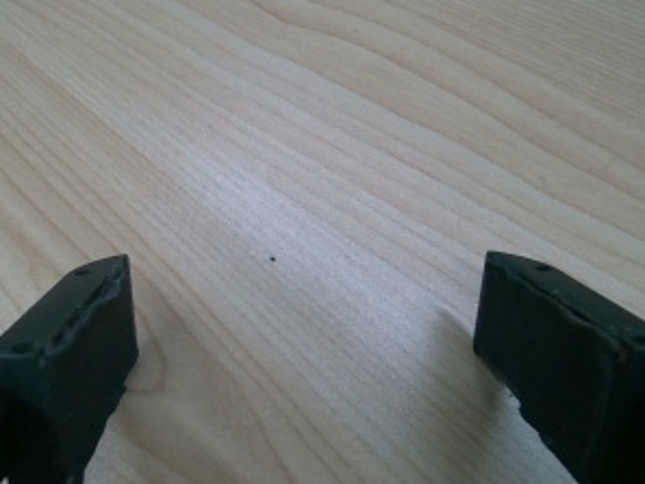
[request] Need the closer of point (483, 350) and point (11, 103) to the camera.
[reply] point (483, 350)
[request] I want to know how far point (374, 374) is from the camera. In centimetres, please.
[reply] 10.3
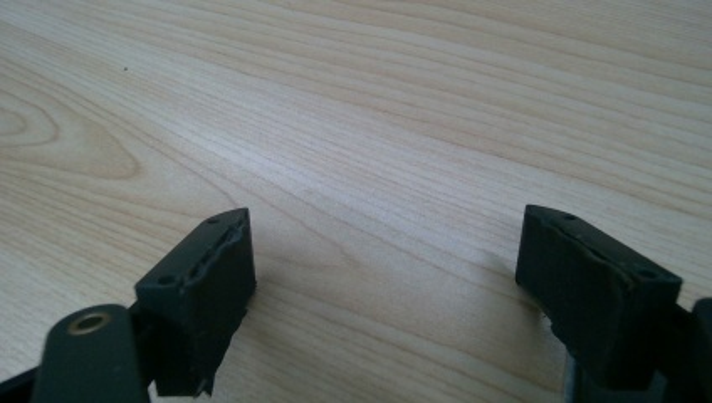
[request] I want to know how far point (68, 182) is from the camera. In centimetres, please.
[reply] 12.0
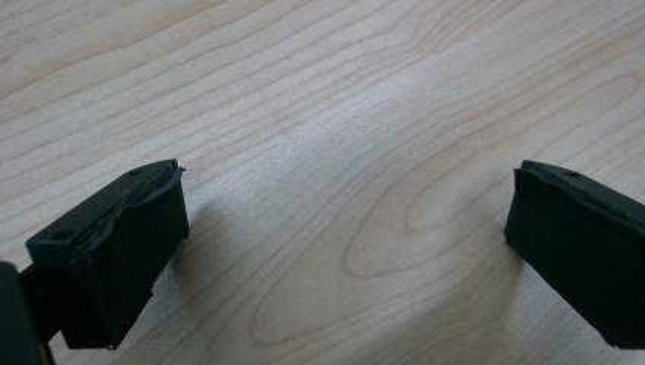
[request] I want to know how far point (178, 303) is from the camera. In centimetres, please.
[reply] 8.8
